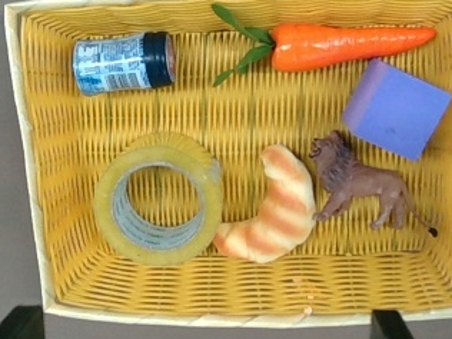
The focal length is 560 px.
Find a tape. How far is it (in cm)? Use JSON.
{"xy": [149, 243], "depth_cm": 48.8}
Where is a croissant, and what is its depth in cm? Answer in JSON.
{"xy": [266, 236], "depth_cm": 50.0}
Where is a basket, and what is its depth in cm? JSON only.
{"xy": [352, 269], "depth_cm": 51.7}
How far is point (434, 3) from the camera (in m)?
0.452
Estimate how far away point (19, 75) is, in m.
0.445
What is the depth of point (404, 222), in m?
0.511
